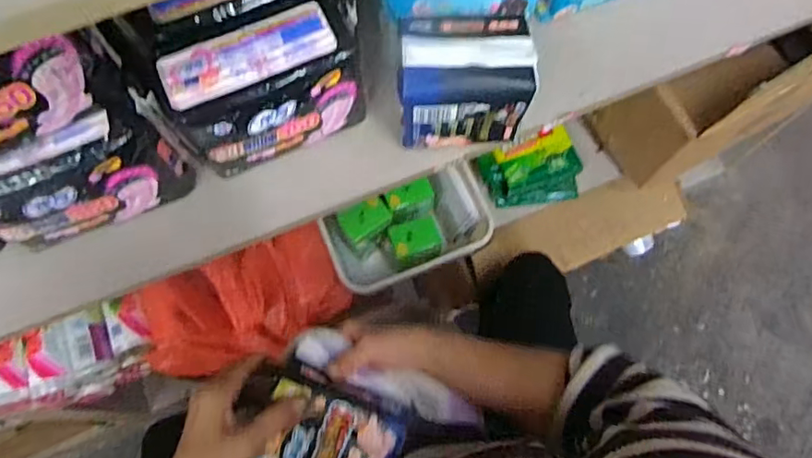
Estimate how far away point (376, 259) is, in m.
0.76
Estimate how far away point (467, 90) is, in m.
0.47
